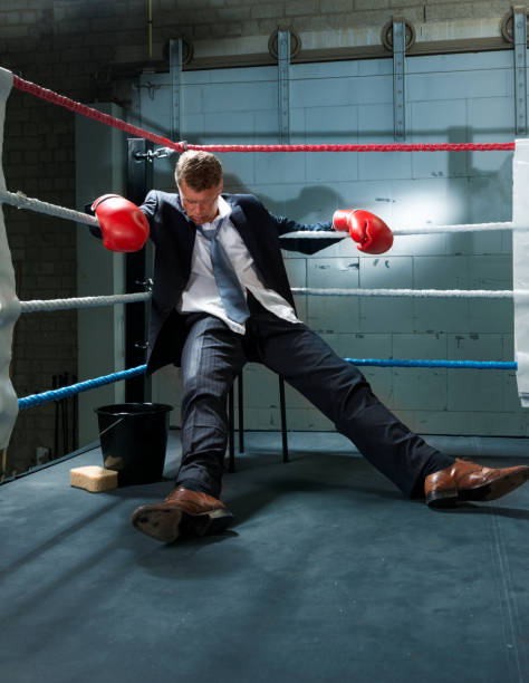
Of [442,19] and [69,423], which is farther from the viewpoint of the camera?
[69,423]

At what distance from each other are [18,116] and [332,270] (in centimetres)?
240

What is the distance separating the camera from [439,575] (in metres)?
1.44

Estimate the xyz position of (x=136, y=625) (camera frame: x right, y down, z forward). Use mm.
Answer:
(-227, 504, 1207)

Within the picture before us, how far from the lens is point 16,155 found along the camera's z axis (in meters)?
4.55

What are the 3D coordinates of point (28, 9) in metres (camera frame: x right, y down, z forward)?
(-1.54, -2.16, 4.43)

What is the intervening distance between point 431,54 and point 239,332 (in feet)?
8.00

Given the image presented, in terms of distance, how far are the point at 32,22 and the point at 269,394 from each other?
9.45 ft

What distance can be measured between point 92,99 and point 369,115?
177cm

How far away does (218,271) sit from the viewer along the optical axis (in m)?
2.17

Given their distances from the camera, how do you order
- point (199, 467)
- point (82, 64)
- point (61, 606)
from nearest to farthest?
1. point (61, 606)
2. point (199, 467)
3. point (82, 64)

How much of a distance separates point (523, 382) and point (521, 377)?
0.02 meters

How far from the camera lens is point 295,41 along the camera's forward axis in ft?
12.6

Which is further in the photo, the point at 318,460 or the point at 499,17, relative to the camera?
the point at 499,17

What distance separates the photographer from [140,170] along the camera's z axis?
251cm

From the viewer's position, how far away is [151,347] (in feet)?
7.00

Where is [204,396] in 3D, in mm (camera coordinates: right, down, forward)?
(-168, 155, 1910)

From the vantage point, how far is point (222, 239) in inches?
88.3

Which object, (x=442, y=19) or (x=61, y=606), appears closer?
(x=61, y=606)

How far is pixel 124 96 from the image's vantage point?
410 cm

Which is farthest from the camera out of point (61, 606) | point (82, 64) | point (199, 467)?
point (82, 64)

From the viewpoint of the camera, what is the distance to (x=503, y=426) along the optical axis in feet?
12.3

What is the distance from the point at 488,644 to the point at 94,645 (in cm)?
65
